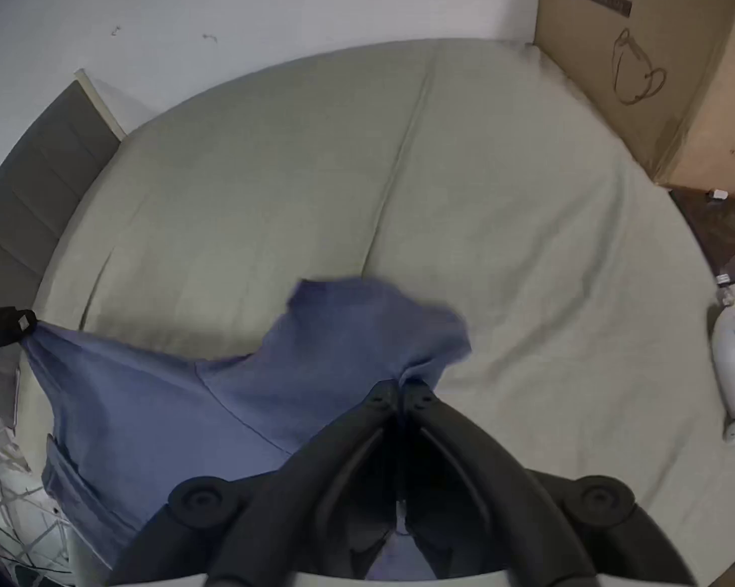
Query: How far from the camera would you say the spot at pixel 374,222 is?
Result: 293 mm
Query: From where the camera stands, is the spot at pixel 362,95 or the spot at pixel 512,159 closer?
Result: The spot at pixel 512,159
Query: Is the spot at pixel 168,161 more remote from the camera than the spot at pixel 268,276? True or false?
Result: True
